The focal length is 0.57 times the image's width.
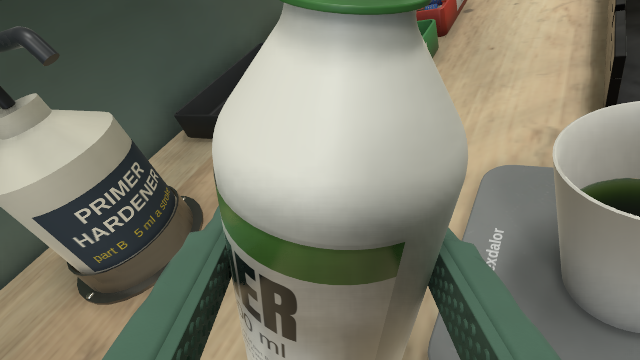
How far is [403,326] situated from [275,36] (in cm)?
9.4

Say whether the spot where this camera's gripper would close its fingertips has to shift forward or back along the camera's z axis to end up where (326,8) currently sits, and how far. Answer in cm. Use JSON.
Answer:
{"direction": "back", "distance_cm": 9.7}

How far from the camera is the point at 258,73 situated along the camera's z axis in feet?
0.28

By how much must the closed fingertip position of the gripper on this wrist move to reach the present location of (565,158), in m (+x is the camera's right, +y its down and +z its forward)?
(0.110, -0.025, 0.005)

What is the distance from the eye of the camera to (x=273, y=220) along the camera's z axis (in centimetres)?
8.3

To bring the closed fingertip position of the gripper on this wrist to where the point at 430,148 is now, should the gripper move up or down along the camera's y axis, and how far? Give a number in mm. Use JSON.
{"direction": "up", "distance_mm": 22}

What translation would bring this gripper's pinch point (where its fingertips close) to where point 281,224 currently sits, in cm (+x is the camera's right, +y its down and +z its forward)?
(-1.3, -0.5, -8.4)

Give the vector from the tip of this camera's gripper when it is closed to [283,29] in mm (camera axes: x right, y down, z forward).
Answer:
(-12, -48, -85)

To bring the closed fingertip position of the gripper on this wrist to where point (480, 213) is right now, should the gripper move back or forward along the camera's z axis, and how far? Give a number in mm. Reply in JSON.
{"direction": "forward", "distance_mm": 85}

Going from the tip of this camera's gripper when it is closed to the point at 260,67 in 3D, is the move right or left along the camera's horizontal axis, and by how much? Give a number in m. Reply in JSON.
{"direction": "left", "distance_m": 0.018}

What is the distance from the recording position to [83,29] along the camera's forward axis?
0.45 m

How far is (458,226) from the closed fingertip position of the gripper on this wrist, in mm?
145

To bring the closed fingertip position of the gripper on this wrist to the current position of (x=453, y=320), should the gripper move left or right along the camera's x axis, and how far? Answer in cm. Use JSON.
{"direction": "right", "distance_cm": 3.5}

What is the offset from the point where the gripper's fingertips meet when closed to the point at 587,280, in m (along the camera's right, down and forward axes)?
(0.118, 0.031, 0.002)

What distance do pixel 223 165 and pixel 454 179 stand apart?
0.06 metres

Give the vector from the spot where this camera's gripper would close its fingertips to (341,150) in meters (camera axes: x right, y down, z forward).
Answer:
(0.000, -0.021, -0.091)

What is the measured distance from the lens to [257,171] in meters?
0.08

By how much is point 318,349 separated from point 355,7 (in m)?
0.09

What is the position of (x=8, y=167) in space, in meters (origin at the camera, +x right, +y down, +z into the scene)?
(-0.225, -0.009, 0.269)

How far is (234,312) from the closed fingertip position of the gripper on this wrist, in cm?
15.6
